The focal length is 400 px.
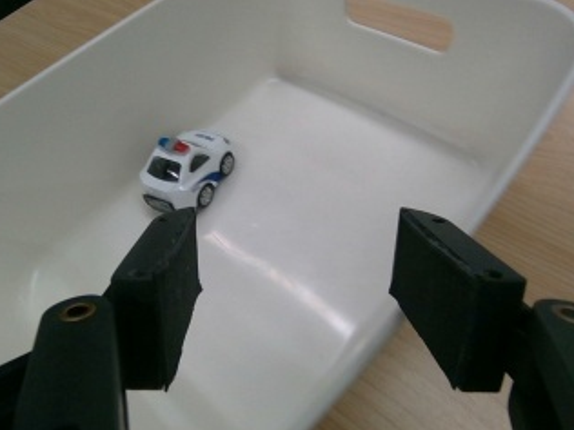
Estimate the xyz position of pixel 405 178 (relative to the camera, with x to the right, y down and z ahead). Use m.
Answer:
(0.072, -0.022, 0.246)

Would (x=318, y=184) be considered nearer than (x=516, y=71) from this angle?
No

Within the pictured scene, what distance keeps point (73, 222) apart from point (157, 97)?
3.76 inches

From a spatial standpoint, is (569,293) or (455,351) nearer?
(455,351)

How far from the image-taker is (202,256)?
230 mm

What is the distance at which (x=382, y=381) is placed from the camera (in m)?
0.19

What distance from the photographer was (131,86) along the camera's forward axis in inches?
9.06

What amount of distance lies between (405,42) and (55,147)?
21.0 centimetres

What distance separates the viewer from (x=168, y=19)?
22.8 centimetres

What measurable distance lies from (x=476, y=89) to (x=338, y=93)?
96 millimetres

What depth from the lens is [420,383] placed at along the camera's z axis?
7.24 inches

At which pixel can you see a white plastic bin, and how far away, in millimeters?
(458,115), 240 millimeters

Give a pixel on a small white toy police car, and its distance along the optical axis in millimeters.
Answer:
(188, 169), 227 millimeters

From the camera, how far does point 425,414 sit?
177mm

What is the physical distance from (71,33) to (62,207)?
10.24 inches

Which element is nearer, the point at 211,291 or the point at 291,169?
the point at 211,291

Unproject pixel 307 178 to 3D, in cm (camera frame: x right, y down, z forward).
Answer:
(1.3, -2.3, 25.4)

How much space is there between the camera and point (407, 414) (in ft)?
0.58

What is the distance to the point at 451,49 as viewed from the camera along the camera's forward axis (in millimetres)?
219
